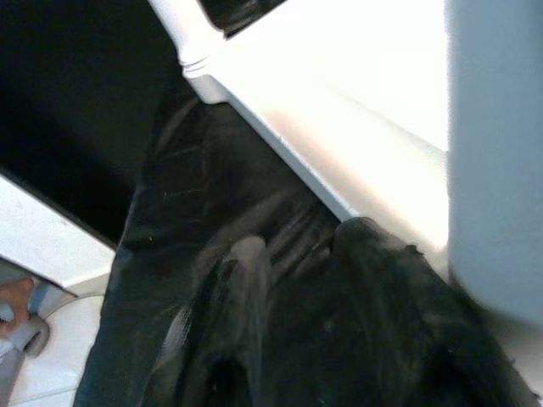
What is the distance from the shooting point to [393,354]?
0.064 metres

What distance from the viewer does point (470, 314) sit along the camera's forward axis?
64 millimetres

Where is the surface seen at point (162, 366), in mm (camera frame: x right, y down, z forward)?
(-20, 29, 62)

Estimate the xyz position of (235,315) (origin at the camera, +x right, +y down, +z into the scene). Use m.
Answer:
(-0.008, 0.022, 0.068)

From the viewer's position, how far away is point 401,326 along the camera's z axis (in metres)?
0.064

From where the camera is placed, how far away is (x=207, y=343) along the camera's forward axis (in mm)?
63

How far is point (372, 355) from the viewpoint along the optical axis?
0.074 metres

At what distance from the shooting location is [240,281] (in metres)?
0.077

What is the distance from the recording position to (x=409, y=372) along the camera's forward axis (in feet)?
0.200

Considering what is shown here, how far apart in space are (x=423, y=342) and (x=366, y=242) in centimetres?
3.0

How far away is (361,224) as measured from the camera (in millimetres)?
95

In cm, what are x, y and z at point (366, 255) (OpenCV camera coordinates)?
(2.1, 1.2, 8.1)

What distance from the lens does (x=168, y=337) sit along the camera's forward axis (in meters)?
0.067
